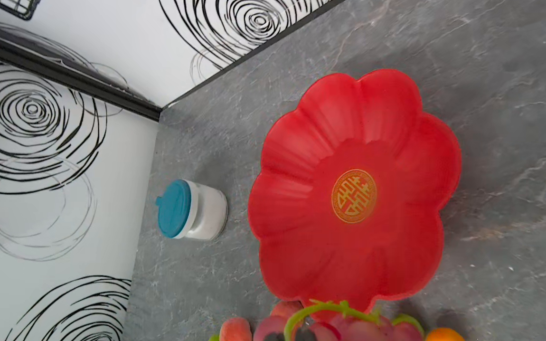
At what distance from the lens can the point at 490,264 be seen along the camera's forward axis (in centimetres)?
26.1

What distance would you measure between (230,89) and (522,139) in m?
0.480

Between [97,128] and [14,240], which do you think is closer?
[14,240]

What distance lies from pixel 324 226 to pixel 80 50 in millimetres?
664

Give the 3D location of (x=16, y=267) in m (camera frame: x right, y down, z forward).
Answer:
(-0.494, 0.175, 0.643)

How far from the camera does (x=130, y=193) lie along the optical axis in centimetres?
81.3

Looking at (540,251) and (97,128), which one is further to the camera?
(97,128)

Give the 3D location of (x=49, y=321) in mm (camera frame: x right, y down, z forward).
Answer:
(-446, 283, 664)

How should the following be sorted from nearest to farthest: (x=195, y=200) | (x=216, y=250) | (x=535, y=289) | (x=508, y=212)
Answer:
(x=535, y=289) < (x=508, y=212) < (x=195, y=200) < (x=216, y=250)

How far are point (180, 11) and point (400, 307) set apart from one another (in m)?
0.562

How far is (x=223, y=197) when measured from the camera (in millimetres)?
537

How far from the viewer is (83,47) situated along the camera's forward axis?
70.7 centimetres

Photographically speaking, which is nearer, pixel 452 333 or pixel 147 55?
pixel 452 333

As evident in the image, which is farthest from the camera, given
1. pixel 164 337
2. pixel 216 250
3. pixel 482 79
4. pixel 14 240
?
pixel 14 240

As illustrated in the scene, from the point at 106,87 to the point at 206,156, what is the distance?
36.7cm

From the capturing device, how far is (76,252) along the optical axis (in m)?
0.716

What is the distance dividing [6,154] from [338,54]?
2.199ft

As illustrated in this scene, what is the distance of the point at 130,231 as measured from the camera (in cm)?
79.7

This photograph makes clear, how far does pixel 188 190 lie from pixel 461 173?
363 millimetres

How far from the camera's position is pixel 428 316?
11.25 inches

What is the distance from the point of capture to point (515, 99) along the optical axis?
0.903ft

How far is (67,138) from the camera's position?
0.739m

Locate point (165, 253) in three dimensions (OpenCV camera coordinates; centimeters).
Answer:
(-20.9, 15.3, 64.0)
